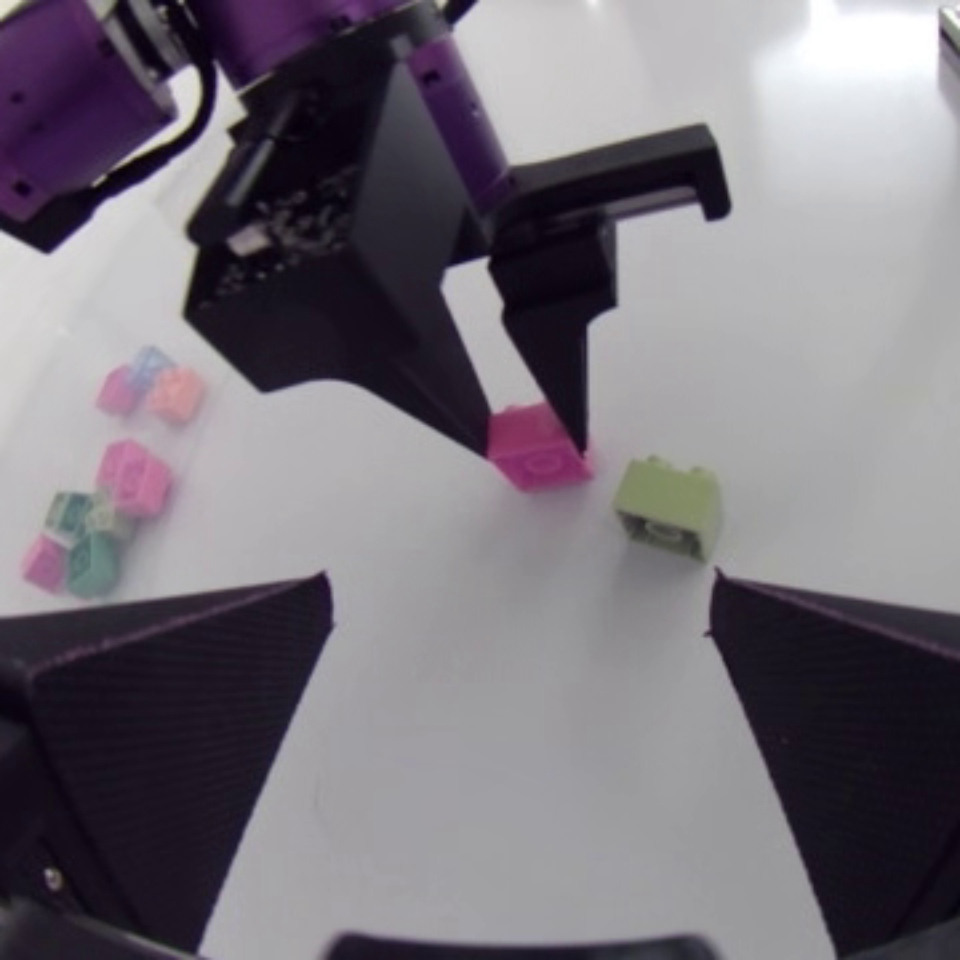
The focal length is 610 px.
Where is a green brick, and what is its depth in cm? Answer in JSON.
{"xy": [665, 497], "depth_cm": 18.9}
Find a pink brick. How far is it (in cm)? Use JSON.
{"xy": [534, 454], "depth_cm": 22.1}
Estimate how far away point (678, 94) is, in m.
0.368
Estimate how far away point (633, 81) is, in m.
0.396
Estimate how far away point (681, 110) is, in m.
0.355
